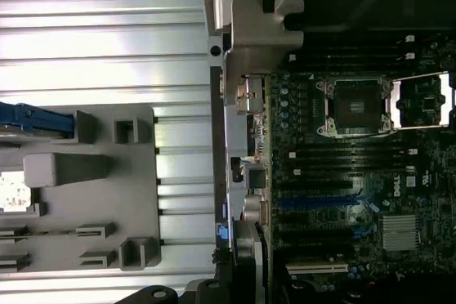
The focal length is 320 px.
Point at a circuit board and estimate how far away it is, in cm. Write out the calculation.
Position in the image: (368, 189)
Edges: (365, 77), (365, 276)
Size in the image = 276 − 77 = 199 px
Physical size ≈ 25.1 cm
Depth = focal length × physical size / size in the image = 320 × 25.1 / 199 = 40.4 cm
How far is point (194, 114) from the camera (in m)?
0.413
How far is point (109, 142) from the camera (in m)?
0.410
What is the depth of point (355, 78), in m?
0.396
